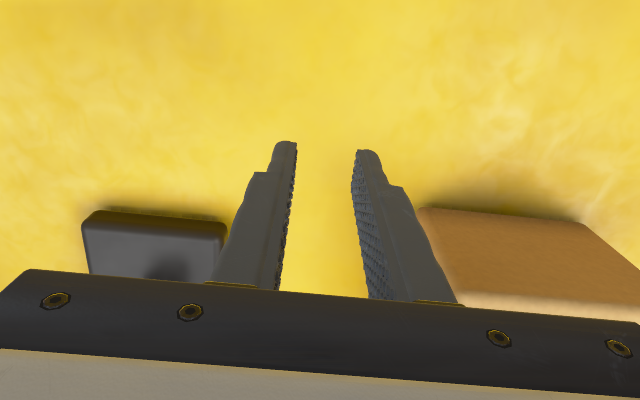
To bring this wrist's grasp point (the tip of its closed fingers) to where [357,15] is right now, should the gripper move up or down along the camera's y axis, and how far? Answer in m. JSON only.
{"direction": "up", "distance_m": 0.134}

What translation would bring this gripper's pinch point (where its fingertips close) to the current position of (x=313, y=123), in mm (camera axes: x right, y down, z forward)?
(-9, -53, 152)

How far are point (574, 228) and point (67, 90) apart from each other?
499 millimetres

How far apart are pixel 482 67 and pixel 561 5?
0.241ft

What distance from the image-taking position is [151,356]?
2.42 inches

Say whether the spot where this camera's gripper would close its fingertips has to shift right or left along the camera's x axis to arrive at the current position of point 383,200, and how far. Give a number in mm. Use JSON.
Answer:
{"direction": "right", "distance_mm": 22}

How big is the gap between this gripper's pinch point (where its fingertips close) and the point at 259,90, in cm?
17.0

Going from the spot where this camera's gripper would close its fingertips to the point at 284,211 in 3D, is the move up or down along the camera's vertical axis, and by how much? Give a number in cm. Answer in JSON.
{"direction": "down", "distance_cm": 2.2}

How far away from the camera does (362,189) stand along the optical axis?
6.57 inches

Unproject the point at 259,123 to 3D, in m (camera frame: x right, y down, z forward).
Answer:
(-0.056, -0.071, 0.359)

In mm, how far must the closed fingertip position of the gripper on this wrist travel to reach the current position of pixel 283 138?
168

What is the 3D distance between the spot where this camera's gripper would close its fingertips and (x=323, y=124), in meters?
0.16

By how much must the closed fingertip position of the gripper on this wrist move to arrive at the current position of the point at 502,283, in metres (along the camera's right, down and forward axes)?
(0.134, 0.080, 0.080)

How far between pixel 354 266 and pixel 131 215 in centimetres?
24.0

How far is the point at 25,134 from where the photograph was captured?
1.196 feet

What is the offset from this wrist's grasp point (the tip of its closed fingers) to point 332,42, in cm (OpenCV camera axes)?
(0.8, -11.6, 12.1)

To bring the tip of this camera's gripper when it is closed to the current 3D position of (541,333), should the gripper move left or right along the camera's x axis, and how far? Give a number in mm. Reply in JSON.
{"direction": "right", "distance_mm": 41}

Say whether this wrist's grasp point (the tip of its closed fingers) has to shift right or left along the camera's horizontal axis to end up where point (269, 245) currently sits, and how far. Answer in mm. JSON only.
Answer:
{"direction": "left", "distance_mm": 17}

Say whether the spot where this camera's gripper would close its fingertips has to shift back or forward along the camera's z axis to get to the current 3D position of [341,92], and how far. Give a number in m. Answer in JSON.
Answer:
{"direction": "forward", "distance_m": 0.139}

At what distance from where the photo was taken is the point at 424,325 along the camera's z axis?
0.07 metres
